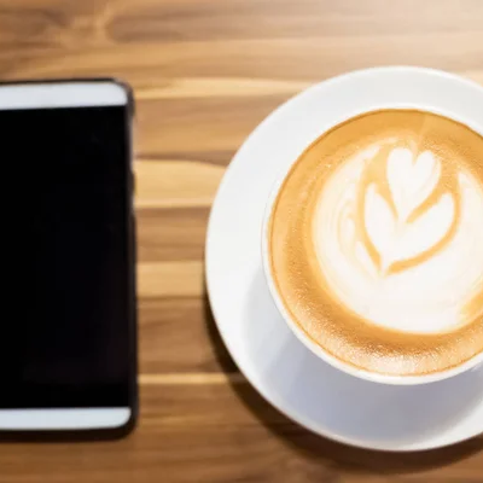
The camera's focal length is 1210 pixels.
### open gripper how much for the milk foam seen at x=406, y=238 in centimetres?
7.6 centimetres

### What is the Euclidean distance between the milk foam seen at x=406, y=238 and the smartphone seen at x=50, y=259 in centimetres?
16.8 centimetres

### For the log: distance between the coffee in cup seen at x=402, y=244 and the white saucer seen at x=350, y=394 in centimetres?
8.1 centimetres

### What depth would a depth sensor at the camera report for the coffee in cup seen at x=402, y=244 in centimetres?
45.6 centimetres

